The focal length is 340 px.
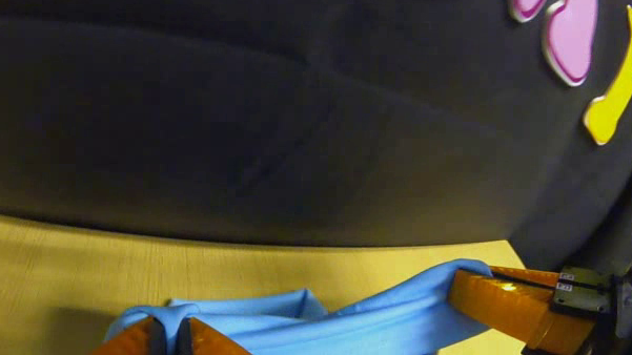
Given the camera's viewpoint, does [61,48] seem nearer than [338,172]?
Yes

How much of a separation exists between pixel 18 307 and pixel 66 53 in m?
0.233

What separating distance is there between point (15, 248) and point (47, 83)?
214 mm

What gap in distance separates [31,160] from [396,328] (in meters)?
0.265

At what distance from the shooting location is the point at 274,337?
0.161 metres

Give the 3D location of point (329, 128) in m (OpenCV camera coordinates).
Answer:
(0.009, -0.032, 0.201)

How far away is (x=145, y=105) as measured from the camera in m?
0.150

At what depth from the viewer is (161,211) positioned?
24.2 centimetres

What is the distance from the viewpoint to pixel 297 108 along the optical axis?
180 millimetres

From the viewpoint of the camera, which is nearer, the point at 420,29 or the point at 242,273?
the point at 420,29

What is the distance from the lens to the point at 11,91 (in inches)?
4.39

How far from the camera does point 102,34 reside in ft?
0.358

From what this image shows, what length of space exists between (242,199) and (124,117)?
4.63 inches

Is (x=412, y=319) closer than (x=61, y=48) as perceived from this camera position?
No

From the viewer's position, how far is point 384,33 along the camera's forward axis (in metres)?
0.155

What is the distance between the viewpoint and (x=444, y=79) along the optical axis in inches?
7.60

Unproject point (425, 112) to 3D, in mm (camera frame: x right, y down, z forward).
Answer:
(75, -45, 213)
